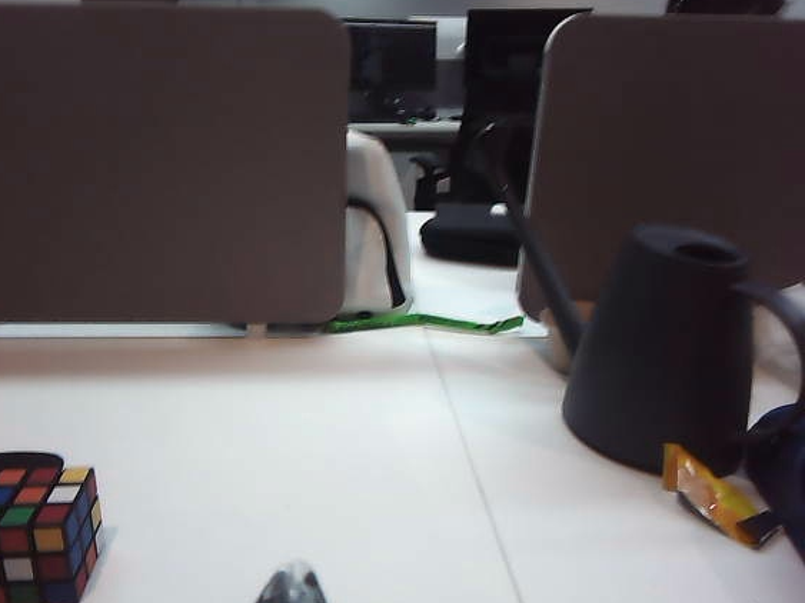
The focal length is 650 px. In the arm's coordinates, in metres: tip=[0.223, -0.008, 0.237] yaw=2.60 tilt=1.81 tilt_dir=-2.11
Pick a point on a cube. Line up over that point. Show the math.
Cube: at (30, 537)
Where the gripper would land: below the image
Offset right in the image ~ -0.177 m
Offset up in the image ~ 0.225 m
Image right, in the arm's axes = (cos(yaw), sin(yaw)) = (cos(2.60), sin(2.60)) = (-0.857, 0.516)
Image up, in the arm's axes = (-sin(yaw), cos(yaw)) = (-0.516, -0.857)
Move = offset right * image right + offset up * image up = -0.177 * (-0.857, 0.516) + 0.225 * (-0.516, -0.857) = (0.036, -0.284) m
Target = tip + move = (0.223, -0.008) + (0.036, -0.284) = (0.259, -0.292) m
Length of the move = sqrt(0.036**2 + (-0.284)**2) = 0.286 m
Lined up already (within 0.02 m)? 0.286 >= 0.02, so no
